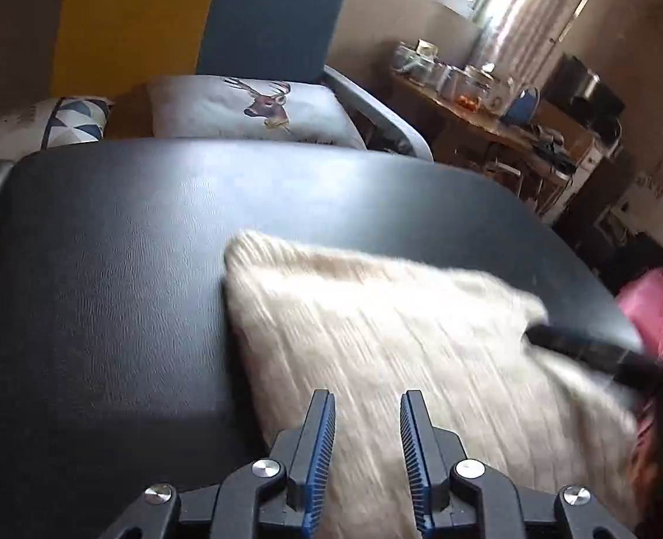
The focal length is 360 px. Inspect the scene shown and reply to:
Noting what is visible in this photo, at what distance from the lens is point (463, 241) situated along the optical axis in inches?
17.53

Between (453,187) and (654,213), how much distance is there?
2416 mm

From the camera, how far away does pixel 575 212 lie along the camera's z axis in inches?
88.57

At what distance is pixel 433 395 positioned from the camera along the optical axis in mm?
167

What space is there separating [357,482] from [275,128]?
73.9cm

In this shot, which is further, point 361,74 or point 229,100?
point 361,74

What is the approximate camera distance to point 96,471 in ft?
0.457

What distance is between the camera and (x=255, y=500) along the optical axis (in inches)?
2.63

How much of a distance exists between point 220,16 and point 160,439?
36.56 inches

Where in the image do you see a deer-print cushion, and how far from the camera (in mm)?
(258, 105), 733 mm

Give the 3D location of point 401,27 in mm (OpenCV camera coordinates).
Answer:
(257, -1004, 1213)

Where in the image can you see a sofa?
(200, 9)

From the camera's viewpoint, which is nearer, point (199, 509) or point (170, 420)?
point (199, 509)

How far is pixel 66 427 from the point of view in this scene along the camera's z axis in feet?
0.488

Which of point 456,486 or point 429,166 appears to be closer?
point 456,486

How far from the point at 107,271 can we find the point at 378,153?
0.451 metres

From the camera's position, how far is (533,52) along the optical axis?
1.272 metres

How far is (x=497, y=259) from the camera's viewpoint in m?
0.445

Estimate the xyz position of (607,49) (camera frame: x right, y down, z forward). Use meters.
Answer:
(1.846, -1.633, 1.595)
